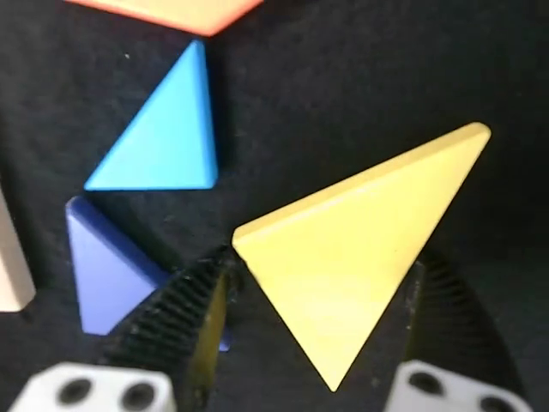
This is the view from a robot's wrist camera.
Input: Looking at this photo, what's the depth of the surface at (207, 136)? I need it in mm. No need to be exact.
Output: 93 millimeters
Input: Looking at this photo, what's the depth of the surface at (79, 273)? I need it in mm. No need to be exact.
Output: 114 millimeters
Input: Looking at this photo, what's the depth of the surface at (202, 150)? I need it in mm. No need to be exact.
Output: 93 millimeters
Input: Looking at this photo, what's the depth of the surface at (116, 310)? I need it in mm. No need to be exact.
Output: 119 millimeters
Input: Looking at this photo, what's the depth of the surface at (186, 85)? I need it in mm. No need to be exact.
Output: 86 millimeters
